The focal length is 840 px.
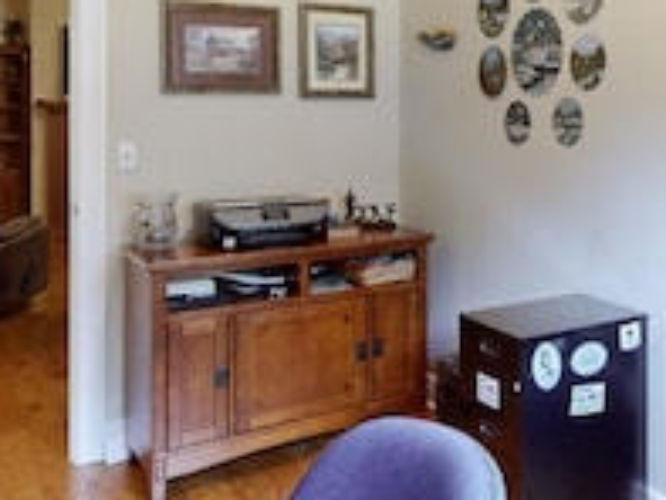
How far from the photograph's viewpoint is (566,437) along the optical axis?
7.88 feet

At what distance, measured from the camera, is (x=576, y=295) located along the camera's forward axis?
279 cm

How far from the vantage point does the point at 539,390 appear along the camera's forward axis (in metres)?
2.35

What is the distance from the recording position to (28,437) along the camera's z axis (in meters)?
3.90

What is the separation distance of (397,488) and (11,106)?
8.07m

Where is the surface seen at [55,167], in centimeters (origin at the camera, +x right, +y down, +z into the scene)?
(-226, -80, 841)

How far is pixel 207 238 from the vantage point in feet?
11.4

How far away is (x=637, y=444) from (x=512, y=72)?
1.39m

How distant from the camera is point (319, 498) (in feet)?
4.29

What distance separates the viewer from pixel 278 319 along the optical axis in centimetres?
326

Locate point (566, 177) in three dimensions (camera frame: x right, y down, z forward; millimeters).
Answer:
(798, -240, 2820)

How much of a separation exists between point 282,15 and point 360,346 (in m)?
1.41

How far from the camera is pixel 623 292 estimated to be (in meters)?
2.59

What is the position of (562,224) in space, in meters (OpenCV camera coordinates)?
(0.79, -0.08, 2.86)

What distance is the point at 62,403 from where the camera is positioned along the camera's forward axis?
426 centimetres

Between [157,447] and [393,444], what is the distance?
2.08 metres
